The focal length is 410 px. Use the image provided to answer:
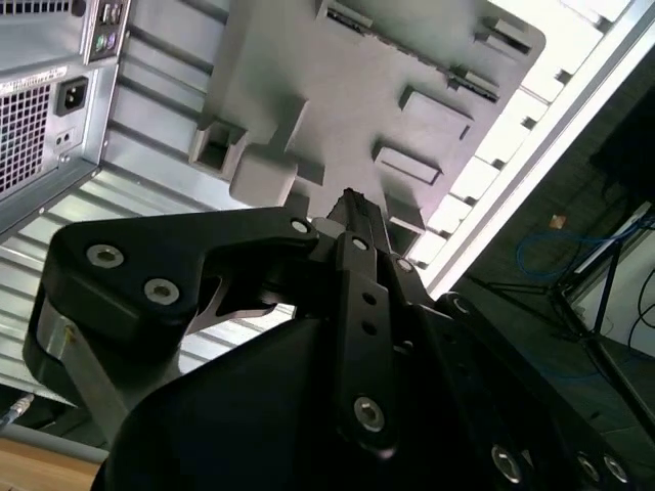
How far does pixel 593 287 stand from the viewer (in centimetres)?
122.5

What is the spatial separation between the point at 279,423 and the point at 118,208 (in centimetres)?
37.5

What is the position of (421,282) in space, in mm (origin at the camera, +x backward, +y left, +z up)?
(-126, -29, -13)

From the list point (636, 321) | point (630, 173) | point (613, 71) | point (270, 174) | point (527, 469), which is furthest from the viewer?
point (636, 321)

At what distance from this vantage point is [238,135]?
32.2 cm

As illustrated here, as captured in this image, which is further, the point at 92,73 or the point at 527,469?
the point at 92,73

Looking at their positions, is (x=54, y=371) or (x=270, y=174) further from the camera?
(x=270, y=174)

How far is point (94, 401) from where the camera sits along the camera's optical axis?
0.242ft

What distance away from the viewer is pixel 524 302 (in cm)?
135.7

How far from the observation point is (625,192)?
1.207 meters

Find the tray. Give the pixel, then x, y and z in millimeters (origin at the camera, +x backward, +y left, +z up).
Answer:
(338,92), at (-313, -9, 116)

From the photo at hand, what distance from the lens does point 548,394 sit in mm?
96

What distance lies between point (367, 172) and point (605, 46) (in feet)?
0.645

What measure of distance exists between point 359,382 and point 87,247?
0.057 meters

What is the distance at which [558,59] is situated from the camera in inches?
11.84

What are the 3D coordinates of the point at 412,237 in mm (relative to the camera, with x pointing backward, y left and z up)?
(-342, -73, 4)

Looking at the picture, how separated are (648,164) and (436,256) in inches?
42.01

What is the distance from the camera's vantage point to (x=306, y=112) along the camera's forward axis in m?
0.322
